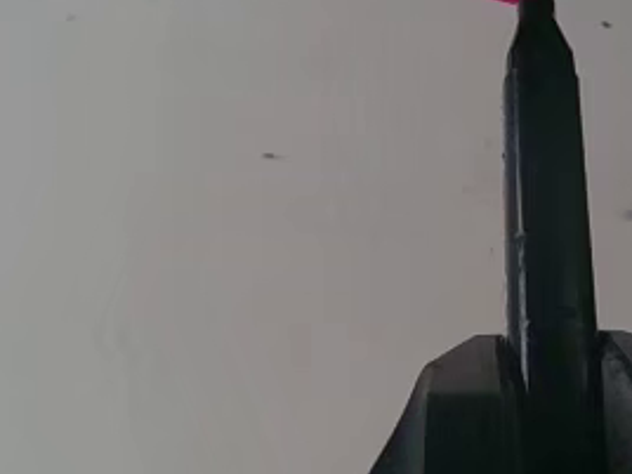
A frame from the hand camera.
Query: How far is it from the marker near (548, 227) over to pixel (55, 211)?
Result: roughly 5.5 inches
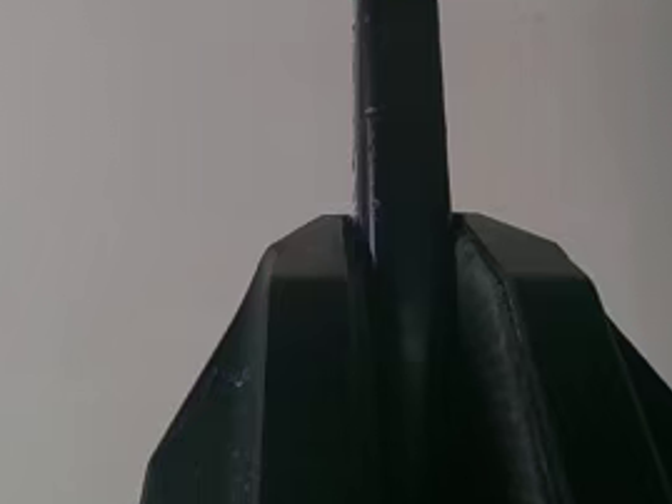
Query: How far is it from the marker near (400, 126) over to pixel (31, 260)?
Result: roughly 3.8 inches
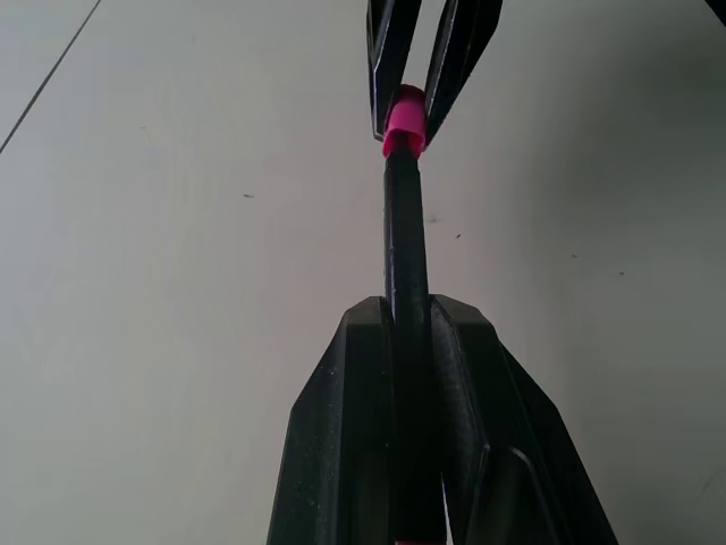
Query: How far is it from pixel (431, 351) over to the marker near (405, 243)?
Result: roughly 1.0 inches
